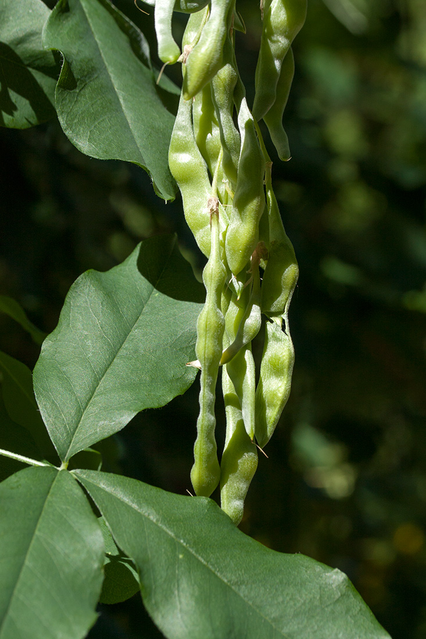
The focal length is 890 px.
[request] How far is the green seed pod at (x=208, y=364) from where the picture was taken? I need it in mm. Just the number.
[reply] 149
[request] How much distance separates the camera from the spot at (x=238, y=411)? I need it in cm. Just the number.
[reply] 15.7
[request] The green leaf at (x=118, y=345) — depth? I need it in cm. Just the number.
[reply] 16.8
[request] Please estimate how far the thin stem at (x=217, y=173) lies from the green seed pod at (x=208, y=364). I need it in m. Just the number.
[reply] 0.034
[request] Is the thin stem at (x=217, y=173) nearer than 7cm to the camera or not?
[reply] no
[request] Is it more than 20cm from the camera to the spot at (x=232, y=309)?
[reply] no
